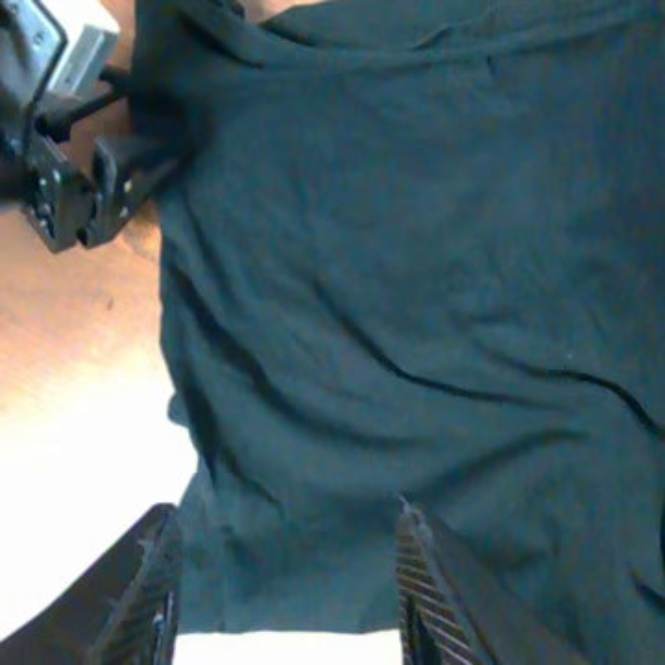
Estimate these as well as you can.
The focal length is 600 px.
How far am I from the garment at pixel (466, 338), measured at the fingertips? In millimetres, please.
263mm
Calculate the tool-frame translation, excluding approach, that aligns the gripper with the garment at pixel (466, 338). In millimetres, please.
97mm to the right, then 74mm down
